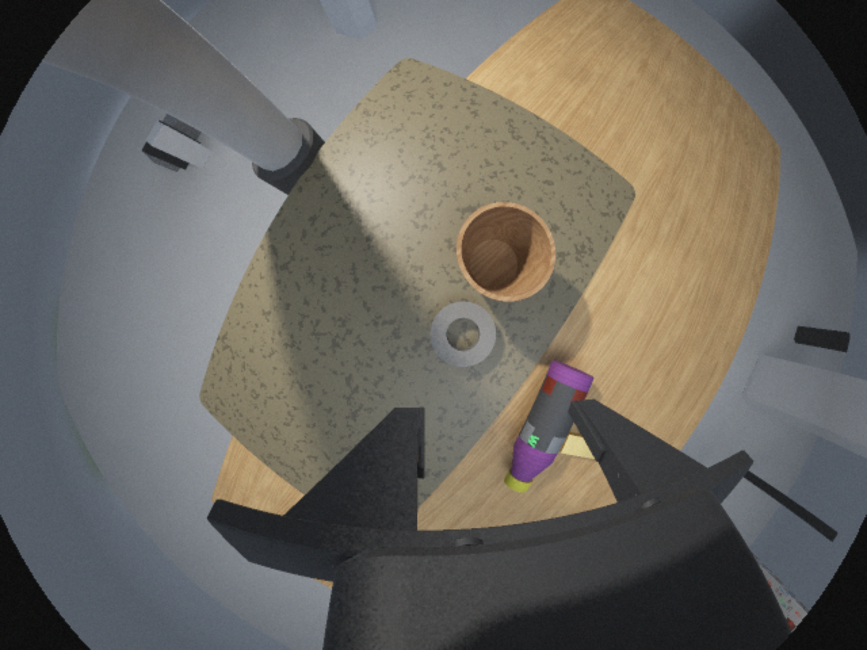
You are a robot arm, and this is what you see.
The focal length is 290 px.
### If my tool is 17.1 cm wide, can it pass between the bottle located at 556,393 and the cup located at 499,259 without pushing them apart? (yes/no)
No.

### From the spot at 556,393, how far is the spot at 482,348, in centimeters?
8.3 cm.

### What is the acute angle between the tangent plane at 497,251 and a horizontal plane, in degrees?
0 deg.

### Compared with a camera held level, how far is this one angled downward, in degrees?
84 deg.

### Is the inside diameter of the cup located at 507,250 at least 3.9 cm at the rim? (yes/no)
Yes.

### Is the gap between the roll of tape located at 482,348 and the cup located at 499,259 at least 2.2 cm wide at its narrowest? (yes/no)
No.

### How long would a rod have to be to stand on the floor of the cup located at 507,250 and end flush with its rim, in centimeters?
7.7 cm.

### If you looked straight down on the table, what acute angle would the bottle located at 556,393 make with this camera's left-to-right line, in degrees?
70 deg.

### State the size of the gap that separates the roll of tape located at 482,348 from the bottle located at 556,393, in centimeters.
6.2 cm.

